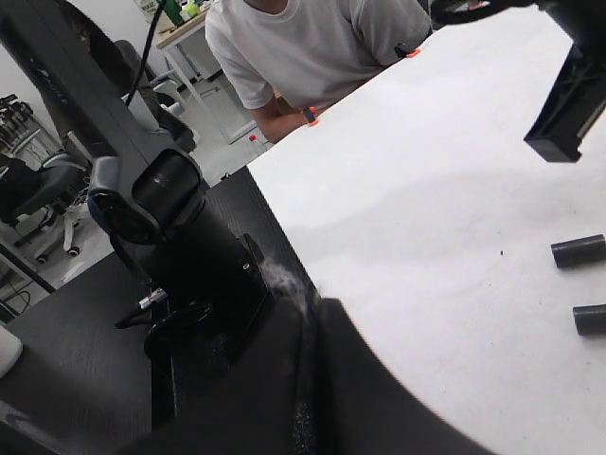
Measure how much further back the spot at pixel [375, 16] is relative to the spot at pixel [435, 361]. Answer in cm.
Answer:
approximately 63.1 cm
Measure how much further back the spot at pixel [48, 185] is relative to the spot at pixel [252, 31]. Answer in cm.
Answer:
approximately 172.4 cm
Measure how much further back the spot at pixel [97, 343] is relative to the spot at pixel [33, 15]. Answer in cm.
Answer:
approximately 24.1 cm
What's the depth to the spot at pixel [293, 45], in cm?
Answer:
approximately 99.7 cm
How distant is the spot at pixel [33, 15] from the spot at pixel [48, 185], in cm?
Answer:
approximately 269.5 cm
